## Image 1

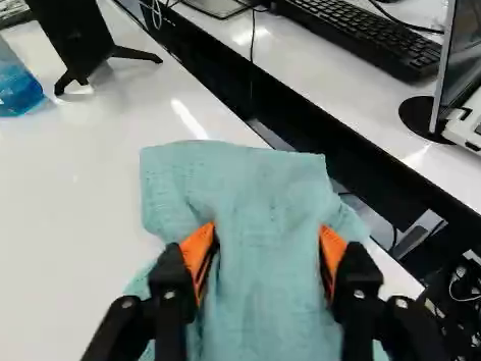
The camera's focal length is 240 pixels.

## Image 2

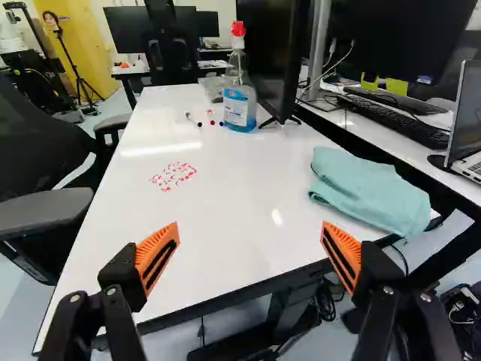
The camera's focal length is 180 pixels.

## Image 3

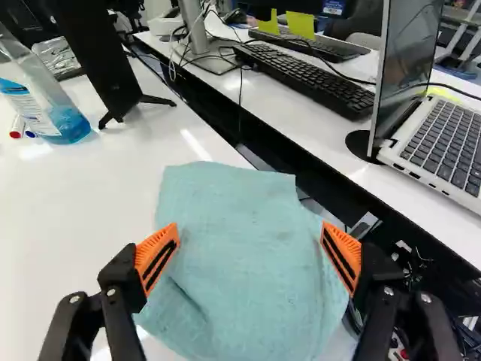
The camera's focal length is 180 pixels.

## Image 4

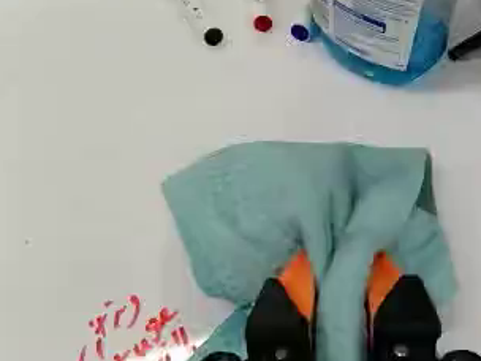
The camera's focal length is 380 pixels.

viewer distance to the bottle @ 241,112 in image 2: 53.5 cm
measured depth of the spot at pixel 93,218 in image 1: 23.7 cm
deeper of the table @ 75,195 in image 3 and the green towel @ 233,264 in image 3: the table
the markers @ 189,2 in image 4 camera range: 36.2 cm
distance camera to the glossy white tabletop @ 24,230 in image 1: 23.4 cm
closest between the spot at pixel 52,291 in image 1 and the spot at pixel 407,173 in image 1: the spot at pixel 52,291 in image 1
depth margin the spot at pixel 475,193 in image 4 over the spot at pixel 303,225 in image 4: 6.4 cm
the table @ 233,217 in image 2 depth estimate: 30.9 cm
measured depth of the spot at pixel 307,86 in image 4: 30.2 cm
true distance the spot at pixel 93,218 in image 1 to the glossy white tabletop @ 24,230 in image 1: 6.0 cm
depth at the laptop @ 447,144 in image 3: 28.1 cm
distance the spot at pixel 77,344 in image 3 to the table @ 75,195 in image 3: 24.0 cm
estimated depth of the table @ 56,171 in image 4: 31.5 cm
